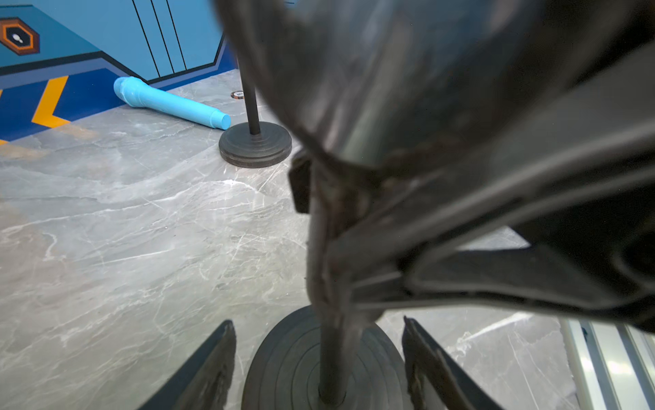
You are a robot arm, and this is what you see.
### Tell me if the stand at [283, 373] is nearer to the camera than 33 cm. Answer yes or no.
yes

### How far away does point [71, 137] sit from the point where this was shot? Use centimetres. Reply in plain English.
About 34.6 cm.

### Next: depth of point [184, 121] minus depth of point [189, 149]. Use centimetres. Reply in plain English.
Roughly 6.0 cm farther from the camera.

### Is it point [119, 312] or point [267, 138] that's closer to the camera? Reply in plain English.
Point [119, 312] is the nearer one.

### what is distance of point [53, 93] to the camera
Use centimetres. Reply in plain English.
About 37.3 cm from the camera.

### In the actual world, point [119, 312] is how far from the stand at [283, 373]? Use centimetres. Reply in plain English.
Just about 14.3 cm.

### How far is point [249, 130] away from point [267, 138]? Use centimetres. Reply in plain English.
That's roughly 3.3 cm.

